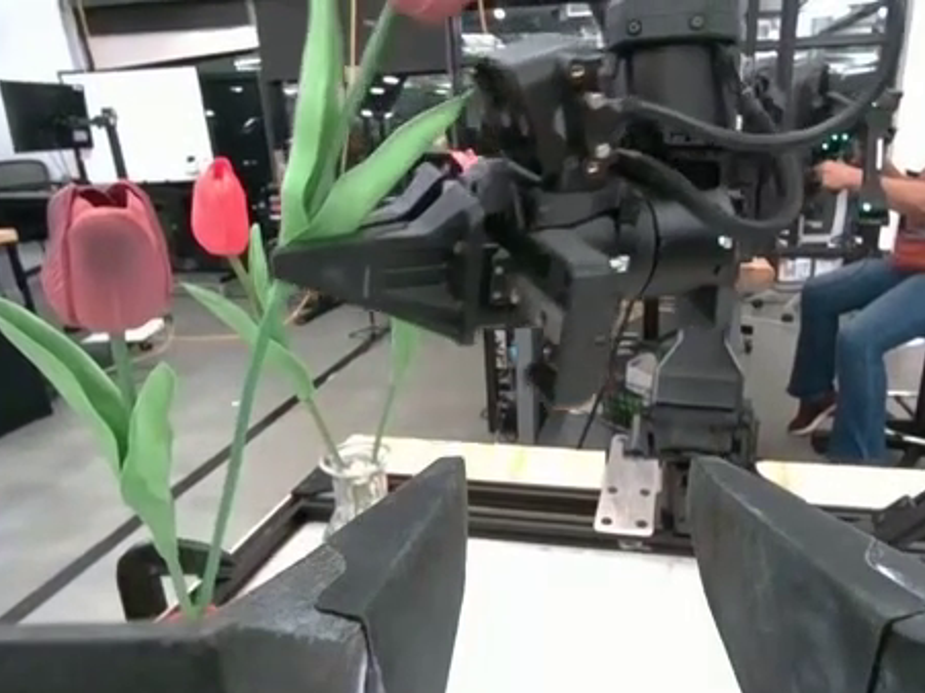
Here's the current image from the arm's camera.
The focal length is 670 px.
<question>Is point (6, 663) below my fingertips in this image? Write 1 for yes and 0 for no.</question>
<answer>1</answer>
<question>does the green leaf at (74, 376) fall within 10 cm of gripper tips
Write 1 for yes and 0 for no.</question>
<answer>0</answer>
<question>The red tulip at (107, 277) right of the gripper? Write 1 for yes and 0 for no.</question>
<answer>0</answer>
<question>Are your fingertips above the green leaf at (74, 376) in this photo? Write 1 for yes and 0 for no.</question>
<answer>0</answer>
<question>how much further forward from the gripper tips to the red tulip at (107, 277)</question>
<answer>3 in</answer>
